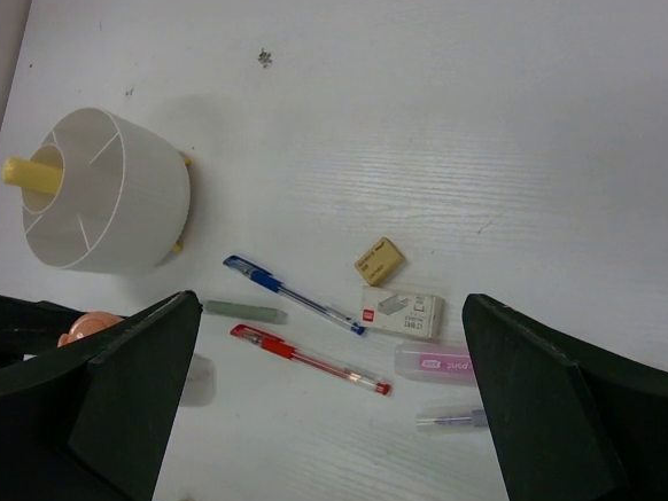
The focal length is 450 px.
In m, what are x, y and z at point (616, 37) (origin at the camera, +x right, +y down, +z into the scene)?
(0.186, -0.140, 0.293)

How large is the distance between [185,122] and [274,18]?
0.14m

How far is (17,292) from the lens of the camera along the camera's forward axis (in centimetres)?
57.5

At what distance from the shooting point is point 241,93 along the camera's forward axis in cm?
44.2

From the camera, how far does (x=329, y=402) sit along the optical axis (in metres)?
0.35

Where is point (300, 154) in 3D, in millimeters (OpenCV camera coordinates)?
(-30, -85, 398)

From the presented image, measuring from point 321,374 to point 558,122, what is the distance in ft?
0.82

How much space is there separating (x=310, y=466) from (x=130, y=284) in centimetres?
26.7

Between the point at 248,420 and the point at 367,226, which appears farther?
the point at 248,420

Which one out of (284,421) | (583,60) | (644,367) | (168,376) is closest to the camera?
(644,367)

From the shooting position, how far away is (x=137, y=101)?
518 millimetres

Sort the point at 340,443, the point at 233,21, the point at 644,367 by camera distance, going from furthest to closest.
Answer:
the point at 233,21, the point at 340,443, the point at 644,367

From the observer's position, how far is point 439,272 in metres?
0.33

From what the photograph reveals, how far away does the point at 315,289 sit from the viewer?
14.61 inches

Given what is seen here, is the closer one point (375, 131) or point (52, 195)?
point (375, 131)

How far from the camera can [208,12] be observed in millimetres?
483

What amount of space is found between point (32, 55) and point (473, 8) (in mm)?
642

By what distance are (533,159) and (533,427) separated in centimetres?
24.8

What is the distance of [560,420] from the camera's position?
87mm

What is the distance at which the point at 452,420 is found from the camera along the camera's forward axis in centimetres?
30.4

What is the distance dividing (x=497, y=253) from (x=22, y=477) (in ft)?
0.95

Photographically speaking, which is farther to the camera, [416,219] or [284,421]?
[284,421]

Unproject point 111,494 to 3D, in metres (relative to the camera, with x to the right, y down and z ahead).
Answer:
(-0.047, 0.051, 0.094)
